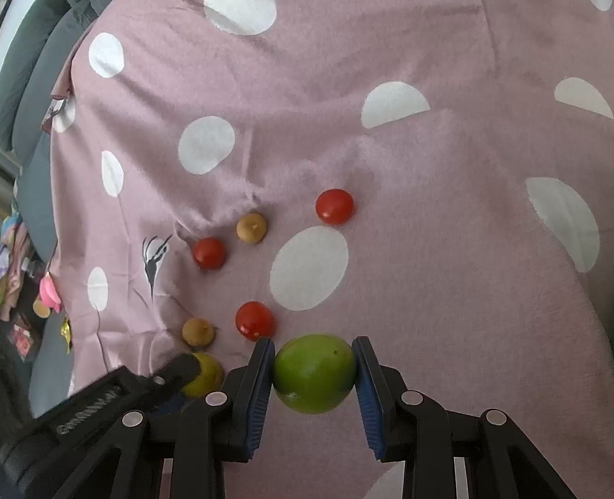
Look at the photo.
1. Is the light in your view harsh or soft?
The light is soft and fairly even, with no harsh shadows on the cloth.
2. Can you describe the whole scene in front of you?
My black gripper is holding a round green fruit above a dusty pink cloth with white spots. Three small red tomatoes, two small brownish round items and a yellowish round item lie on the cloth. Some grey furniture and colourful clutter can be seen at the left edge.
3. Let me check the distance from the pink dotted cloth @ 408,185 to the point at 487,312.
10.9 cm
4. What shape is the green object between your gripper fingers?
Round, like a ball
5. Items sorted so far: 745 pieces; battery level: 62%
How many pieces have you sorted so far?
I have sorted 745 pieces so far.
